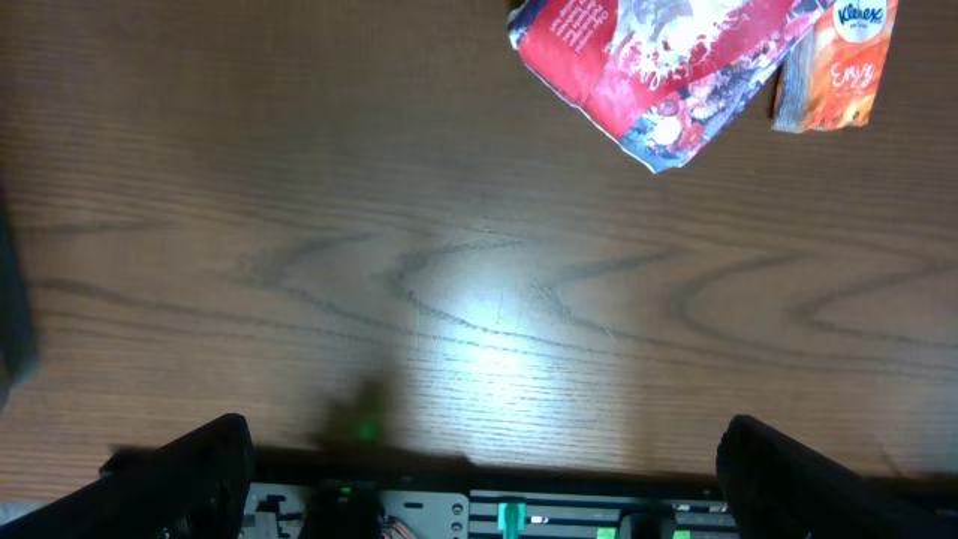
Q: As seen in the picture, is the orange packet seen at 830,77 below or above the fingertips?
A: above
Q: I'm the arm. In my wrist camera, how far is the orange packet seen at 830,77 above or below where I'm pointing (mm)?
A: up 51
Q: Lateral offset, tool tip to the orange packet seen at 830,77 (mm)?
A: right 195
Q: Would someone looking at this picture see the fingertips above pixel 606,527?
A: yes
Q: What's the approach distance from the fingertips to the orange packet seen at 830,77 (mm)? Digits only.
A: 219
